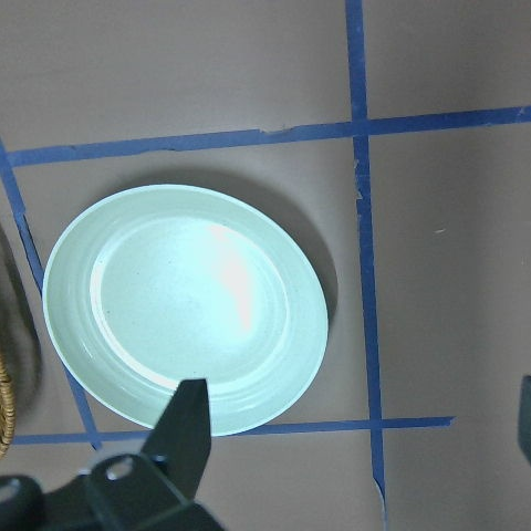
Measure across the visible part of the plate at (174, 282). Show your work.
True span ≈ 19.4 cm
Edges: (43, 291), (326, 324)
Span in pixels = √((326 - 43)² + (324 - 291)²) = 285 px
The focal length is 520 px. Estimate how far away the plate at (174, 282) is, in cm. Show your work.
Depth = focal length · true span / span in pixels = 520 · 19.4 / 285 = 35.4 cm
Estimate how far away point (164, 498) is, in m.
0.088
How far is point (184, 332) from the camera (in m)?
0.382
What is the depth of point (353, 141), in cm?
32.7
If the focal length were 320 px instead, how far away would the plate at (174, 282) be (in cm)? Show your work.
Depth = focal length · true span / span in pixels = 320 · 19.4 / 285 = 21.8 cm
